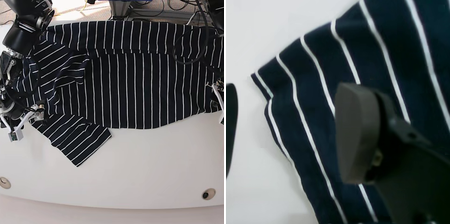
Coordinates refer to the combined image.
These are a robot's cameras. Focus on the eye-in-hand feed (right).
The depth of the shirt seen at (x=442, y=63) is 0.182 m.
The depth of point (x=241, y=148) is 0.227 m.
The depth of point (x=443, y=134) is 0.191 m.
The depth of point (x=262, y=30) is 0.206 m.
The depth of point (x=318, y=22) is 0.196 m.
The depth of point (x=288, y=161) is 0.219 m.
